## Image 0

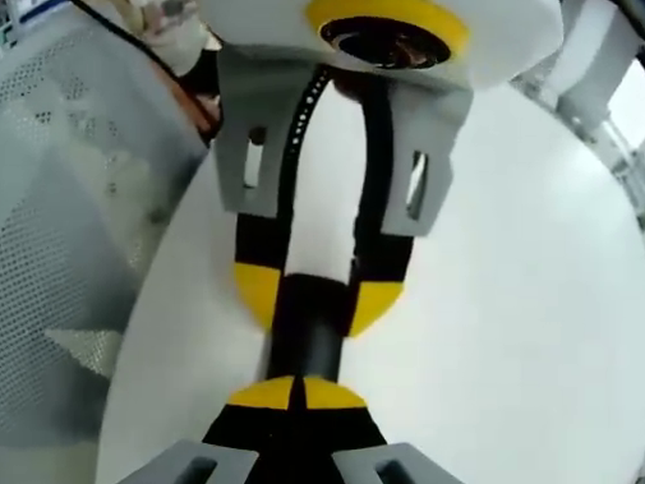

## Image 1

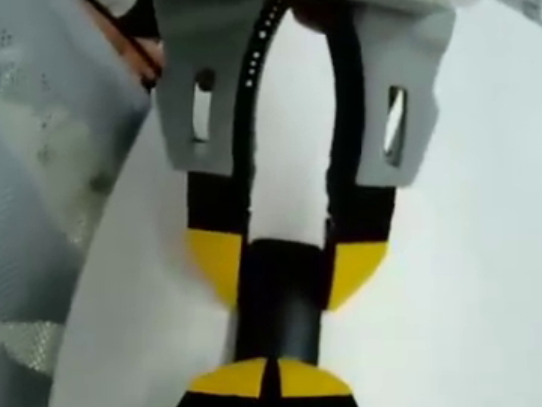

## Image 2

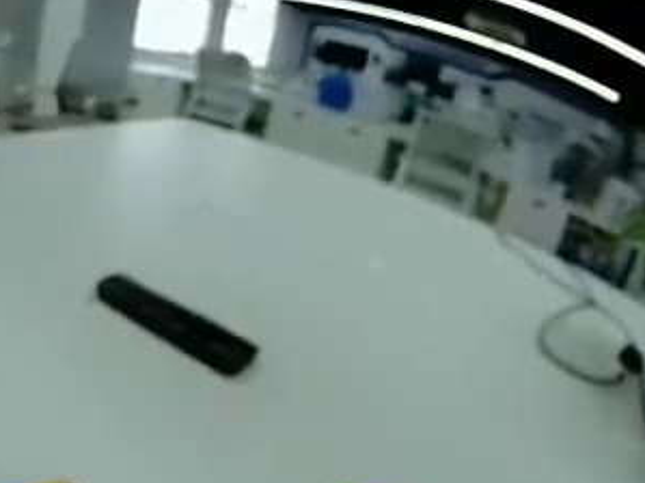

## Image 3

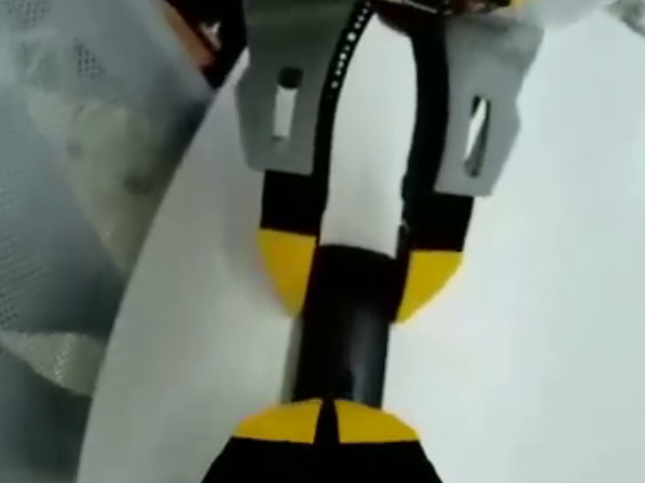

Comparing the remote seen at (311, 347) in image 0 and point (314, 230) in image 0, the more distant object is point (314, 230) in image 0.
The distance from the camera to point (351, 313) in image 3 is 15.3 centimetres.
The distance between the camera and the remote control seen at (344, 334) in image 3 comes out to 14.9 centimetres.
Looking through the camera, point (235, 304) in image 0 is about 15.1 centimetres away.
